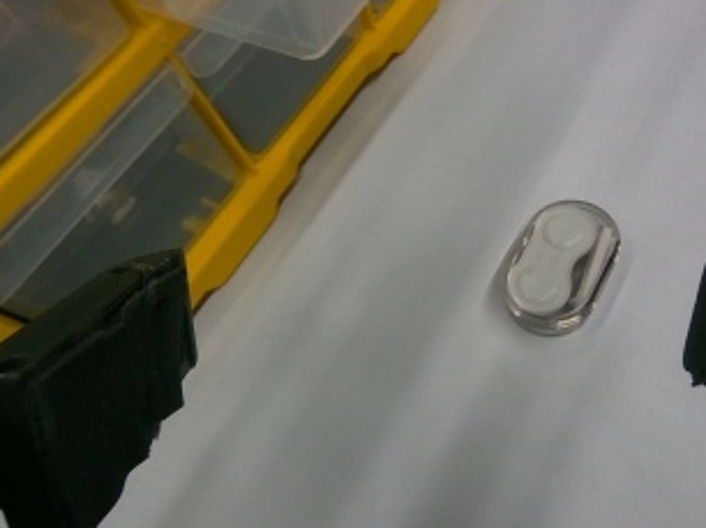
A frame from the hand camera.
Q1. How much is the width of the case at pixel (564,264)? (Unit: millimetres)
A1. about 42 mm

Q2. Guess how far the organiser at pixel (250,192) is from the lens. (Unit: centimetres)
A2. about 27.0 cm

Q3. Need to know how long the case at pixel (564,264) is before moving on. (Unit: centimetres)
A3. about 6.6 cm

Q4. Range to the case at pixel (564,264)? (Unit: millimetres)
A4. about 222 mm

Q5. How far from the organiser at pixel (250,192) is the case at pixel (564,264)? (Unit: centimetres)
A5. about 16.5 cm

